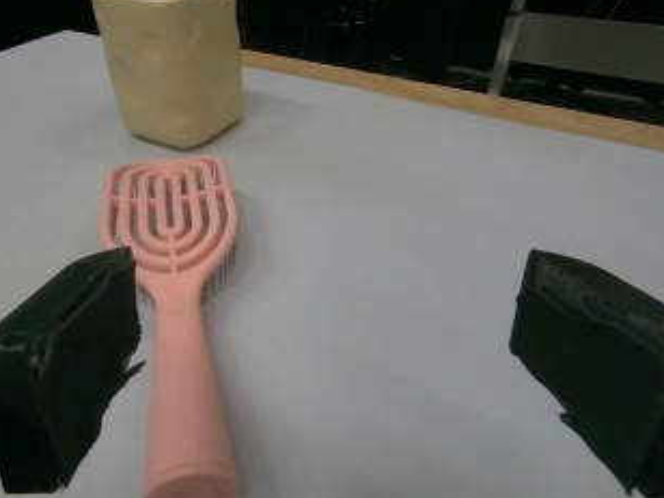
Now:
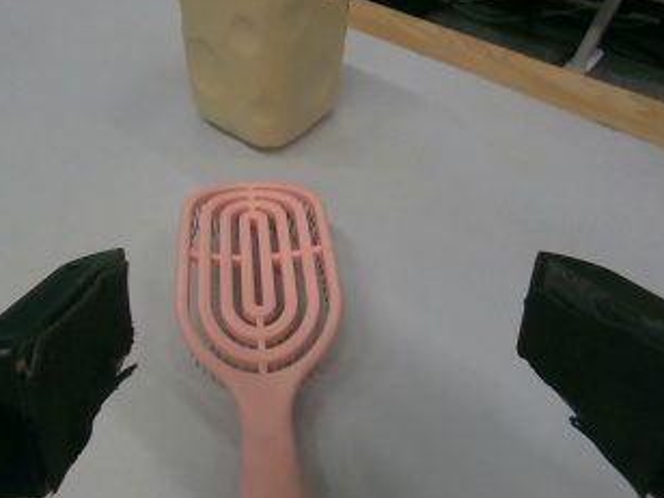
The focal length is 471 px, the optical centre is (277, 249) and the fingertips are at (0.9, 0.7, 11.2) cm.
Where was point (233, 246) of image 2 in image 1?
[149, 194]
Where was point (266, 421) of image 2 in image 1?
[176, 304]
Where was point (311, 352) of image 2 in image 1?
[213, 253]
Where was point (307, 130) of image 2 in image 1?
[219, 133]
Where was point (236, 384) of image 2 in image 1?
[152, 282]
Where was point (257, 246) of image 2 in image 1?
[170, 192]
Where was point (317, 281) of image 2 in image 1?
[218, 207]
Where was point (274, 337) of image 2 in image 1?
[183, 247]
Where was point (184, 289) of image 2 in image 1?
[108, 226]
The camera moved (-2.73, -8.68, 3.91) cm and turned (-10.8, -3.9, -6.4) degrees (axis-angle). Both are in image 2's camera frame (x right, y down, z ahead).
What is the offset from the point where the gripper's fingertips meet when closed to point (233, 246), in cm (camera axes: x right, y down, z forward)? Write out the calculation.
Match in image 1: (149, 194)
Lens distortion: small
With the camera's turn undone = (149, 194) rotated by (10.8, 3.9, 6.4) degrees = (190, 90)
Parallax in y = 90 - 246 = -156 px
Pixels from centre = 90 - 249 = -159 px
Depth = (focal length · move down - pixels from centre · move ahead) / parallax = (471 · (-8.68) - (-159) · 3.91) / (-156) = (-4088.28 - (-621.69)) / (-156) = -3466.59 / (-156) = 22.2 cm
Right of the camera = (x - centre x) · depth / focal length = (233 - 277) · 22.2 / 471 = -2.1 cm
Down from the camera = (y - centre y) · depth / focal length = (246 - 249) · 22.2 / 471 = -0.1 cm
From the fingertips = (right, down, depth) - fingertips = (-2.1, -0.1, 22.2) - (0.9, 0.7, 11.2) = (-3.0, -0.8, 11.0) cm
Between the fingers? no
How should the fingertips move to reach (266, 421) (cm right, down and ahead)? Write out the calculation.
Match in image 1: (176, 304)
Lens distortion: small
With the camera's turn undone = (176, 304) rotated by (10.8, 3.9, 6.4) degrees = (209, 205)
Parallax in y = 205 - 421 = -216 px
Pixels from centre = 205 - 249 = -44 px
Depth = (focal length · move down - pixels from centre · move ahead) / parallax = (471 · (-8.68) - (-44) · 3.91) / (-216) = (-4088.28 - (-172.04)) / (-216) = -3916.24 / (-216) = 18.1 cm
Right of the camera = (x - centre x) · depth / focal length = (266 - 277) · 18.1 / 471 = -0.4 cm
Down from the camera = (y - centre y) · depth / focal length = (421 - 249) · 18.1 / 471 = 6.6 cm
From the fingertips = (right, down, depth) - fingertips = (-0.4, 6.6, 18.1) - (0.9, 0.7, 11.2) = (-1.3, 5.9, 6.9) cm
Between the fingers? no
